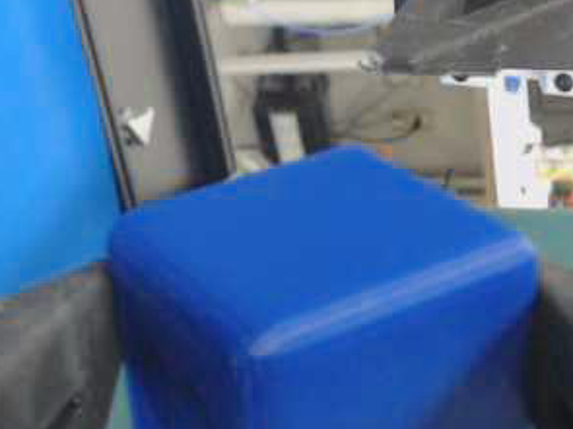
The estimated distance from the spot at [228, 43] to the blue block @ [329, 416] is 212.3cm.
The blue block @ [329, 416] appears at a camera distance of 13.3cm.
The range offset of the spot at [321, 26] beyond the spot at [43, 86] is 161.1cm.
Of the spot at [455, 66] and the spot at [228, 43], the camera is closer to the spot at [455, 66].
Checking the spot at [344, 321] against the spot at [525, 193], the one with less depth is the spot at [344, 321].
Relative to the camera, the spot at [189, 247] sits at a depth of 14.6cm.
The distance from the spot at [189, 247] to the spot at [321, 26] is 218.9cm.
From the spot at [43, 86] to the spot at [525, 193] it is 164.1cm.
